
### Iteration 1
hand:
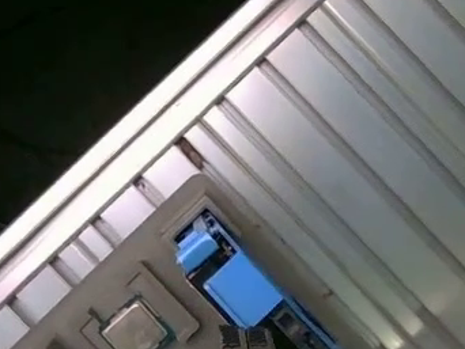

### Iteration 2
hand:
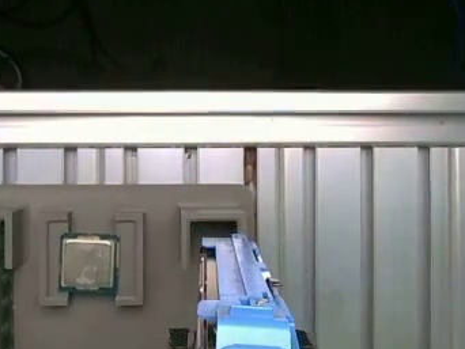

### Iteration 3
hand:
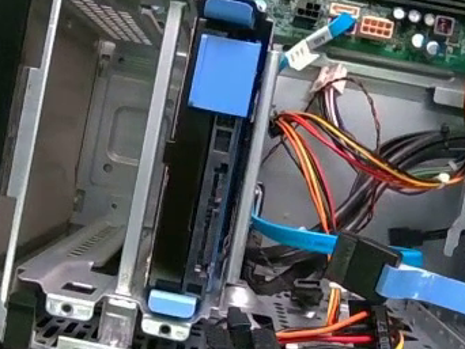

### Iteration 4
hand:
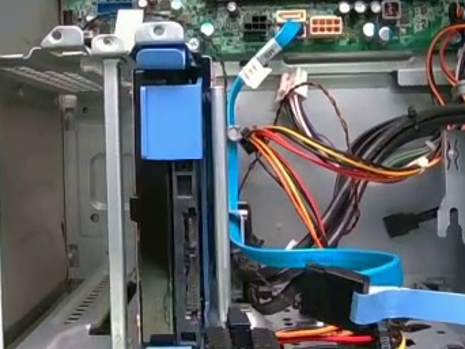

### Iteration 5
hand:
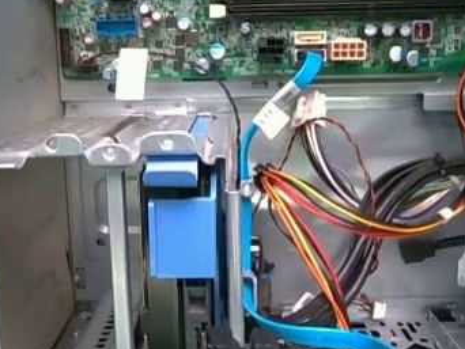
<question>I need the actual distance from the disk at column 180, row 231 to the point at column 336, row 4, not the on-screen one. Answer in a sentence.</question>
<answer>The actual distance between the disk at column 180, row 231 and the point at column 336, row 4 is close to 6.9 inches.</answer>
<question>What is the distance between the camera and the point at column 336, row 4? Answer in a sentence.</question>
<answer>The point at column 336, row 4 lies at roughly 11.3 inches from the camera.</answer>
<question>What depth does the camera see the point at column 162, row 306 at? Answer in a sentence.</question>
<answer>The picture puts the point at column 162, row 306 at a depth of 7.2 inches.</answer>
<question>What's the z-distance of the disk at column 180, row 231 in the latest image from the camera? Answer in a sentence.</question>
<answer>The disk at column 180, row 231 in the latest image is at a depth of 6.8 inches.</answer>
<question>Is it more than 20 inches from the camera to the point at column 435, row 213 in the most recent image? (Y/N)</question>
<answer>N</answer>
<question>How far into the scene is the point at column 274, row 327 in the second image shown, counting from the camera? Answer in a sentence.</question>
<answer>The depth at the point at column 274, row 327 in the second image shown is 5.2 inches.</answer>
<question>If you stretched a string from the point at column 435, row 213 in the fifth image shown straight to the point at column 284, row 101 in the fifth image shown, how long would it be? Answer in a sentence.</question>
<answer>distance from the point at column 435, row 213 in the fifth image shown to the point at column 284, row 101 in the fifth image shown is roughly 3.8 inches</answer>
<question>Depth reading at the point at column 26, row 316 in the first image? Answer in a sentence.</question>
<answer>From where the picture was taken, the point at column 26, row 316 in the first image is about 14.5 inches away.</answer>
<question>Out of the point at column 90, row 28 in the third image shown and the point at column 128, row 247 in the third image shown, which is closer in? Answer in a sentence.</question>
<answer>In the depth comparison of the point at column 90, row 28 in the third image shown and the point at column 128, row 247 in the third image shown, the closer one is the point at column 128, row 247 in the third image shown.</answer>
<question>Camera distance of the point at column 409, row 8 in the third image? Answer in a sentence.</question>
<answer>The estimated depth of the point at column 409, row 8 in the third image from the camera is 12.8 inches.</answer>
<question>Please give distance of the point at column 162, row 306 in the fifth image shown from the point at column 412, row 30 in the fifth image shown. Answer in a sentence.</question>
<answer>The point at column 162, row 306 in the fifth image shown and the point at column 412, row 30 in the fifth image shown are 7.9 inches apart.</answer>
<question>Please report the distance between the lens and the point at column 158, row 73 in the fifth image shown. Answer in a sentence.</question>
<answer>The point at column 158, row 73 in the fifth image shown sits 11.8 inches from the camera.</answer>
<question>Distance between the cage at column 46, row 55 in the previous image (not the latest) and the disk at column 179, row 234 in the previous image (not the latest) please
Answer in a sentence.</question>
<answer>The distance of the cage at column 46, row 55 in the previous image (not the latest) from the disk at column 179, row 234 in the previous image (not the latest) is about 3.3 inches.</answer>
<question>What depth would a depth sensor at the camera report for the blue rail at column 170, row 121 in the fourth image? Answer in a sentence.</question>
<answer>As far as I can tell, the blue rail at column 170, row 121 in the fourth image is 7.5 inches from the camera.</answer>
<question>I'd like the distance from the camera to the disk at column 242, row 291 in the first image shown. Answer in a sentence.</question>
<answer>The picture puts the disk at column 242, row 291 in the first image shown at a depth of 8.6 inches.</answer>
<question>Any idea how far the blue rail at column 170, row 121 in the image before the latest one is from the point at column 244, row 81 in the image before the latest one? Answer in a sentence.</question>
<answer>distance from the blue rail at column 170, row 121 in the image before the latest one to the point at column 244, row 81 in the image before the latest one is roughly 3.8 inches</answer>
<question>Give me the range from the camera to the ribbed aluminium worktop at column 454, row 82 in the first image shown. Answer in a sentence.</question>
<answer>The z-distance from the camera to the ribbed aluminium worktop at column 454, row 82 in the first image shown is 15.2 inches.</answer>
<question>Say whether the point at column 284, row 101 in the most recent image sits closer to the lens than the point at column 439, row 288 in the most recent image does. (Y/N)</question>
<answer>Y</answer>
